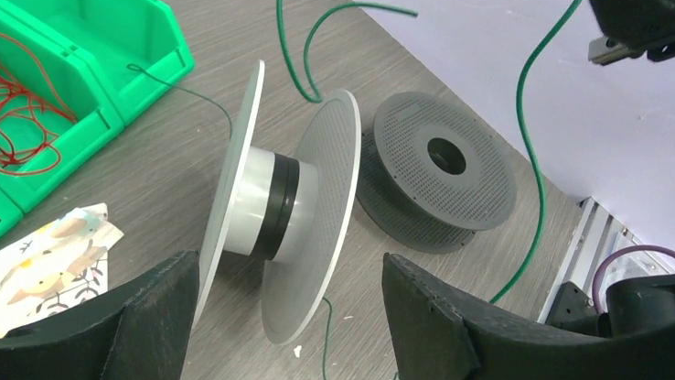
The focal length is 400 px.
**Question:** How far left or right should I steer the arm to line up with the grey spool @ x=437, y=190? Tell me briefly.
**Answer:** Roughly 0.158 meters to the right.

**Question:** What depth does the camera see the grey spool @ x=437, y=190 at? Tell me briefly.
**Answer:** The camera is 0.432 meters from the grey spool @ x=437, y=190.

